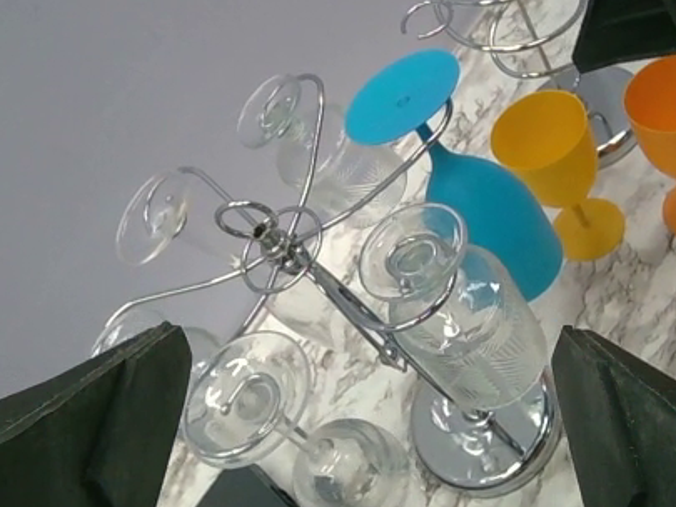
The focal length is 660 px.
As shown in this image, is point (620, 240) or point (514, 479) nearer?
point (514, 479)

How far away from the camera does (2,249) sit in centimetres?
64.0

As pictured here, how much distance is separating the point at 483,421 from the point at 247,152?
40.6 cm

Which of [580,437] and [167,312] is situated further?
[167,312]

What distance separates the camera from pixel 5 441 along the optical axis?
0.285 feet

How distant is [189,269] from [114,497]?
0.675 metres

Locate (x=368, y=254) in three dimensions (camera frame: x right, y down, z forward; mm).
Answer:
(15, 0, 321)

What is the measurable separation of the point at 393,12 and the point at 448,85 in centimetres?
53.4

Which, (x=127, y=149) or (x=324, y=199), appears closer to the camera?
(x=324, y=199)

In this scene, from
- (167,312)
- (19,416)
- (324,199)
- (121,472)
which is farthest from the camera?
(167,312)

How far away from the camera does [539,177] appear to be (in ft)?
1.729

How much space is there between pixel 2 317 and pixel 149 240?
309 millimetres

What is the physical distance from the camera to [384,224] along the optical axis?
12.81 inches

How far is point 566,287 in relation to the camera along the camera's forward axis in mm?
630

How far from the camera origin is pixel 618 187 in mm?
655

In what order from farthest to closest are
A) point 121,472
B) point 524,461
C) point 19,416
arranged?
point 524,461
point 121,472
point 19,416

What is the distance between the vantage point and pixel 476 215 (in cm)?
40.8

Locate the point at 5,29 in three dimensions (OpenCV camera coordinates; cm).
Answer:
(-28.1, -19.1, 58.2)

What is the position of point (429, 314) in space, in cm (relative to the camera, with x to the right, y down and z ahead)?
(4.2, 2.8, 29.4)

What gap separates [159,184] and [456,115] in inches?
19.03

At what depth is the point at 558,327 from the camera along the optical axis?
0.613 meters

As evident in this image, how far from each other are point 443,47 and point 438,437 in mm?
556

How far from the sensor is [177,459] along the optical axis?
2.609 ft
